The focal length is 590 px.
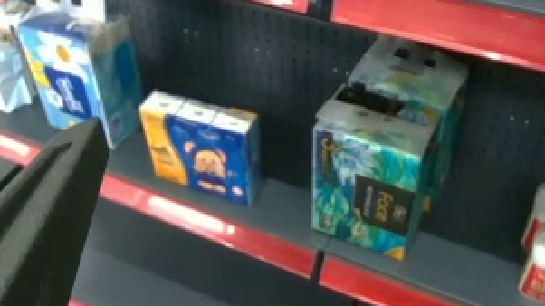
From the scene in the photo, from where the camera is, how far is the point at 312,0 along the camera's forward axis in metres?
0.54

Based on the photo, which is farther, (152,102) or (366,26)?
(152,102)

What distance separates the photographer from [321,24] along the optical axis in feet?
2.86

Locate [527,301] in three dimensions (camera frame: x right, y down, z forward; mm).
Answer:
(321, 187, 728)

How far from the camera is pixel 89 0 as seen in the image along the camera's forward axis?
83.5 cm

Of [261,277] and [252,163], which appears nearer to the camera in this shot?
[252,163]

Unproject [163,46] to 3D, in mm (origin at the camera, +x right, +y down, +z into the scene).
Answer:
(-187, -185, 1039)

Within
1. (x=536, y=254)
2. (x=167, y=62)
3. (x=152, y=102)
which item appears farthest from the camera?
(x=167, y=62)

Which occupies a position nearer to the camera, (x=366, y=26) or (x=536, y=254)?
(x=366, y=26)

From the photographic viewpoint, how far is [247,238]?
830 millimetres

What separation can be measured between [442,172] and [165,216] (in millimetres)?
405

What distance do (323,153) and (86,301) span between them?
68.5cm

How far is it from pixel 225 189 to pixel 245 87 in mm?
227

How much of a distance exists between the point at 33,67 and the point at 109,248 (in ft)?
1.59

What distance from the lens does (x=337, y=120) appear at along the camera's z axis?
2.264ft

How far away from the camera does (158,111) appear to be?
0.80 metres

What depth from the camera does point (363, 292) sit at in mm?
772

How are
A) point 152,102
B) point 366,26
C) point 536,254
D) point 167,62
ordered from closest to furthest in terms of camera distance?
1. point 366,26
2. point 536,254
3. point 152,102
4. point 167,62

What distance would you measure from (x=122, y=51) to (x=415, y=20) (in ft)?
1.69

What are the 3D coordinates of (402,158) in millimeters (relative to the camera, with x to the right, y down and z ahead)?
(147, 7, 661)

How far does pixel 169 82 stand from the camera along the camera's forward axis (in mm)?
1086

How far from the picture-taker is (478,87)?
82.0cm

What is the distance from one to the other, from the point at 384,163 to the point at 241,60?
1.263 feet
